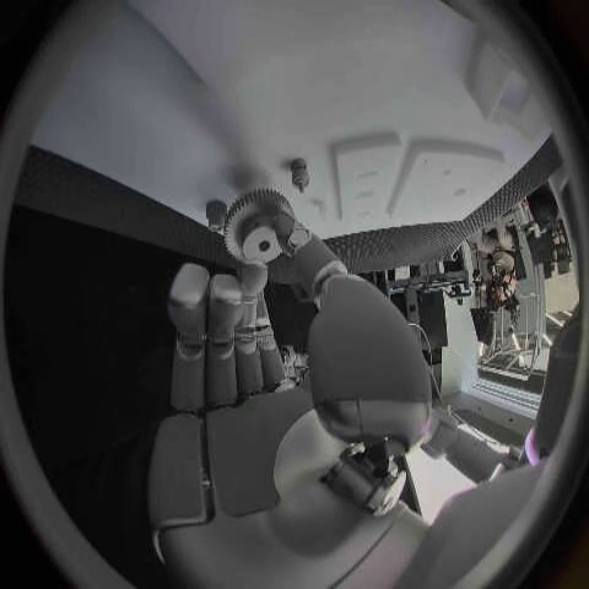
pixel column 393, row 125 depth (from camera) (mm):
77
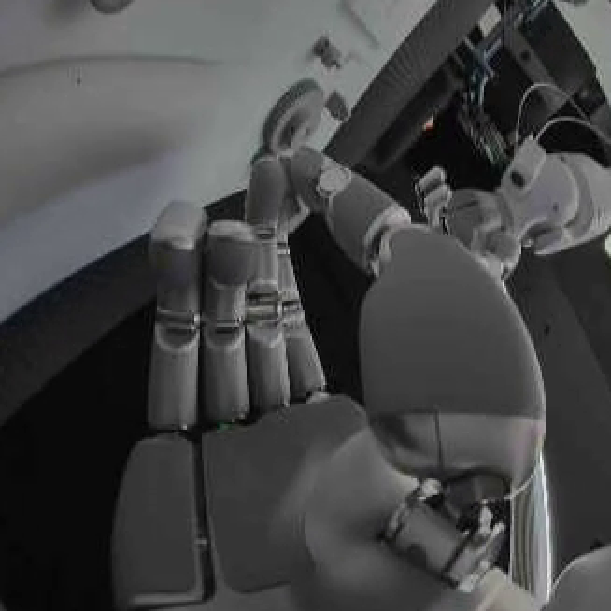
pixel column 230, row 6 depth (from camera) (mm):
64
